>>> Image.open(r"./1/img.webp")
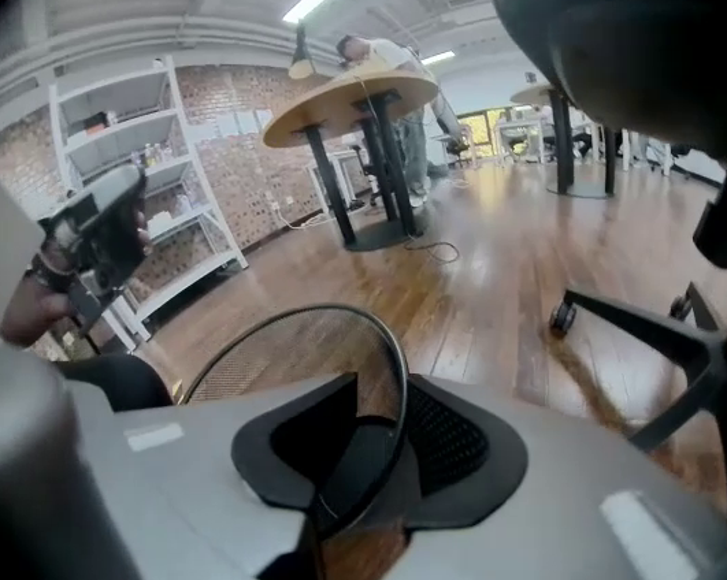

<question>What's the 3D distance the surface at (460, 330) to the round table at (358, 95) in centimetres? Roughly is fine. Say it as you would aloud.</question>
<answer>ninety centimetres</answer>
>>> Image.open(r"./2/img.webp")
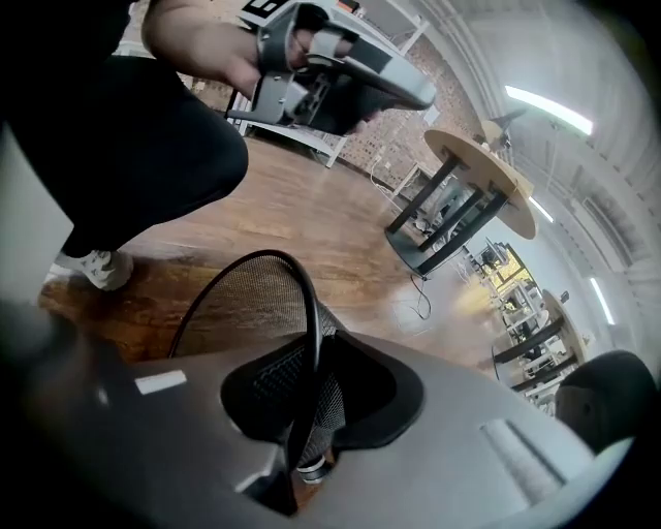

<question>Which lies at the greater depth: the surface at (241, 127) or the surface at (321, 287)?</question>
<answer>the surface at (241, 127)</answer>
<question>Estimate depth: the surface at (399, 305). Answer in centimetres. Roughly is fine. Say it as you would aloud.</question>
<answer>sixty-six centimetres</answer>
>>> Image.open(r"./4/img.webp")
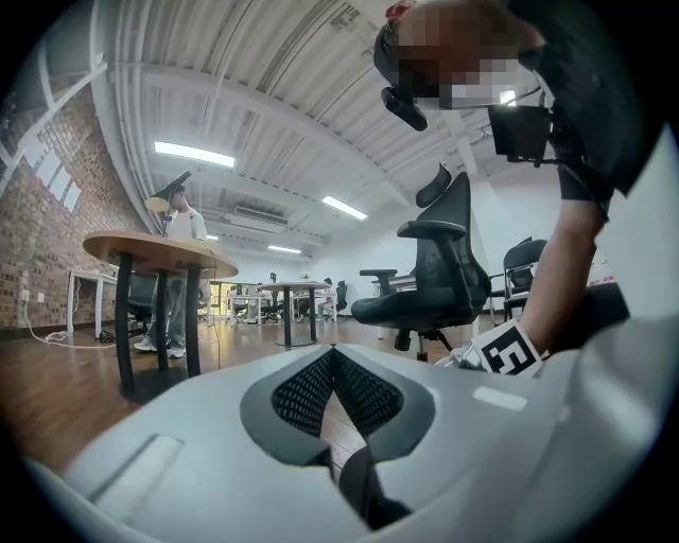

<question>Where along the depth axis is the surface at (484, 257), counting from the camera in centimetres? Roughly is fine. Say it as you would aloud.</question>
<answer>two hundred twenty centimetres</answer>
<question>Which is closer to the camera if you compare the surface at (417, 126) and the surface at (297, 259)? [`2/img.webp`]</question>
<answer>the surface at (297, 259)</answer>
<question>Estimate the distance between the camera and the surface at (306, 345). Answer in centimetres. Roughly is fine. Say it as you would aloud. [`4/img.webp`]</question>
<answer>one hundred sixty-six centimetres</answer>
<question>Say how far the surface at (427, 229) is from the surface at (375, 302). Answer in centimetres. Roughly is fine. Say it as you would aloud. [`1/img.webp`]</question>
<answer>sixty-four centimetres</answer>
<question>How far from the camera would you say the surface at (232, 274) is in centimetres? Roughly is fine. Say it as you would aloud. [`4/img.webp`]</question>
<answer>ninety-four centimetres</answer>
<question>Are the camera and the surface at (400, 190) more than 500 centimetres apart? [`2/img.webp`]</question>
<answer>no</answer>
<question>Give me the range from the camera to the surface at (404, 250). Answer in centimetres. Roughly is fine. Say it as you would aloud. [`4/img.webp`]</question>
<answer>three hundred thirty-one centimetres</answer>
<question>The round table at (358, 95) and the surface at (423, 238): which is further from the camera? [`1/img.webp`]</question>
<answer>the surface at (423, 238)</answer>
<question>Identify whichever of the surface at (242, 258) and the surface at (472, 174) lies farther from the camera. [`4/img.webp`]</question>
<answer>the surface at (242, 258)</answer>
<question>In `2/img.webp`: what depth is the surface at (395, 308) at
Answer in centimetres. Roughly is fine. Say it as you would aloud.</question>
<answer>sixty-four centimetres</answer>
